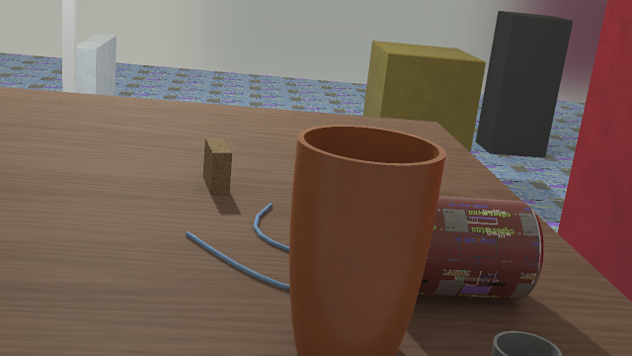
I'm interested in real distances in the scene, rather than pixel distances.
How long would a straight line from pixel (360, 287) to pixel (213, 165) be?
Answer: 33.0 cm.
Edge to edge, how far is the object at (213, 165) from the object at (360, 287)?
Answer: 24.8 cm.
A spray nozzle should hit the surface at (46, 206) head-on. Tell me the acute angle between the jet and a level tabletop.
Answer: 90°.
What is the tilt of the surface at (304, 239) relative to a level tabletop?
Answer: 88°.
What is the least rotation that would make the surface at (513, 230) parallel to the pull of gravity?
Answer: 44°.
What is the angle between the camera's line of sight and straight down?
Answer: 73°.
